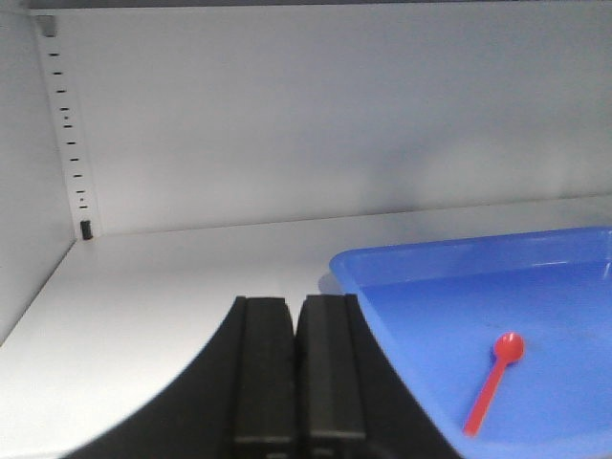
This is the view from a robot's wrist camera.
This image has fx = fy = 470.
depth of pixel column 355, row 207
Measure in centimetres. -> 65.1
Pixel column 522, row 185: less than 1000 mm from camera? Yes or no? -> Yes.
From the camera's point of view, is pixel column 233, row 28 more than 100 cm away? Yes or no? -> No.
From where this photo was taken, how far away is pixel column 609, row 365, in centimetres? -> 33.0
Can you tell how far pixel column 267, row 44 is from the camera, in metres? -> 0.560
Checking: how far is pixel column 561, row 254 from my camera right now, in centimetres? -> 48.0
